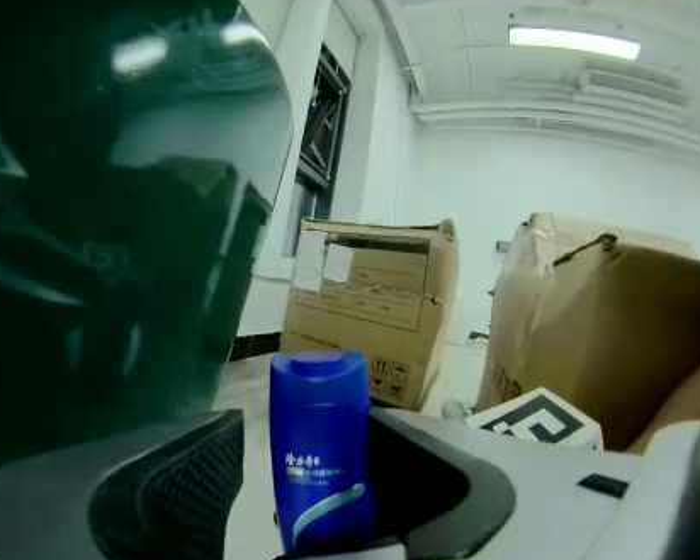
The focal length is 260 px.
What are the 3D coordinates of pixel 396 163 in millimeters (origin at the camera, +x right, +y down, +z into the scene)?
(482, -1141, 2434)

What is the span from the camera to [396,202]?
2.543 m

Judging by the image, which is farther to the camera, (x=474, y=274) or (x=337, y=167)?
(x=474, y=274)

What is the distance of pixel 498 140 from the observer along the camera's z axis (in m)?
2.835

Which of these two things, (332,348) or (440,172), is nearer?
(332,348)

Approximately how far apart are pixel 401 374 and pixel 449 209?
2.784m

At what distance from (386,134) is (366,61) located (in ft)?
2.203

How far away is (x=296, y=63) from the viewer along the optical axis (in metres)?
1.009

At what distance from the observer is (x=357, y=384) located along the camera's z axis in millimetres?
122

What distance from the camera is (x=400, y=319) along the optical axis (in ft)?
2.165

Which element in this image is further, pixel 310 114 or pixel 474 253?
pixel 474 253

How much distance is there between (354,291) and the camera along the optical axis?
2.354 ft

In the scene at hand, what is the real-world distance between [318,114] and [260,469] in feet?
7.128

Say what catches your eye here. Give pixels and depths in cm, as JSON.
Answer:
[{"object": "bottle", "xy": [318, 465], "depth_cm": 10.9}]

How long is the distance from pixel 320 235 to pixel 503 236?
2741mm

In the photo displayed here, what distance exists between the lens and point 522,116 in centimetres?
245.3

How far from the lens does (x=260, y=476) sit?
38.7 cm

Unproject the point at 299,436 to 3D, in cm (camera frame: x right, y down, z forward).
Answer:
(-2.2, 7.6, 11.1)
